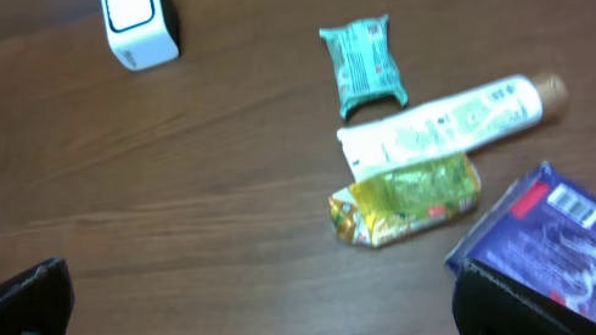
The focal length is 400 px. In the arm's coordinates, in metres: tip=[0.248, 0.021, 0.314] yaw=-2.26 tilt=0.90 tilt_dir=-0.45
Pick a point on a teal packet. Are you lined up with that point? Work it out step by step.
Teal packet: at (367, 76)
Going straight down, the gripper lands at: (357, 309)
Error right in the image ≈ 0.036 m
Error up in the image ≈ 0.243 m
Image right, in the arm's axes = (cos(yaw), sin(yaw)) = (cos(-2.26), sin(-2.26)) = (-0.636, -0.772)
Image up, in the arm's axes = (-sin(yaw), cos(yaw)) = (0.772, -0.636)
Move = error right * image right + error up * image up = 0.036 * (-0.636, -0.772) + 0.243 * (0.772, -0.636) = (0.165, -0.182) m
Goal = tip + move = (0.248, 0.021) + (0.165, -0.182) = (0.413, -0.161) m
Length of the move = sqrt(0.165^2 + (-0.182)^2) = 0.246 m
Lined up (within 0.02 m)? 0.246 >= 0.02, so no
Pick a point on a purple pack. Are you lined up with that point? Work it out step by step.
Purple pack: at (551, 235)
Going straight down, the gripper lands at: (357, 309)
Error right in the image ≈ 0.155 m
Error up in the image ≈ 0.050 m
Image right, in the arm's axes = (cos(yaw), sin(yaw)) = (cos(-2.26), sin(-2.26)) = (-0.636, -0.772)
Image up, in the arm's axes = (-sin(yaw), cos(yaw)) = (0.772, -0.636)
Move = error right * image right + error up * image up = 0.155 * (-0.636, -0.772) + 0.050 * (0.772, -0.636) = (-0.060, -0.151) m
Goal = tip + move = (0.248, 0.021) + (-0.060, -0.151) = (0.188, -0.130) m
Length of the move = sqrt((-0.060)^2 + (-0.151)^2) = 0.162 m
Lined up (within 0.02 m)? 0.162 >= 0.02, so no
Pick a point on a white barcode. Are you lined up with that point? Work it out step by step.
White barcode: at (564, 199)
Going straight down, the gripper lands at: (357, 309)
Error right in the image ≈ 0.173 m
Error up in the image ≈ 0.078 m
Image right, in the arm's axes = (cos(yaw), sin(yaw)) = (cos(-2.26), sin(-2.26)) = (-0.636, -0.772)
Image up, in the arm's axes = (-sin(yaw), cos(yaw)) = (0.772, -0.636)
Move = error right * image right + error up * image up = 0.173 * (-0.636, -0.772) + 0.078 * (0.772, -0.636) = (-0.050, -0.183) m
Goal = tip + move = (0.248, 0.021) + (-0.050, -0.183) = (0.198, -0.162) m
Length of the move = sqrt((-0.050)^2 + (-0.183)^2) = 0.190 m
Lined up (within 0.02 m)? 0.190 >= 0.02, so no
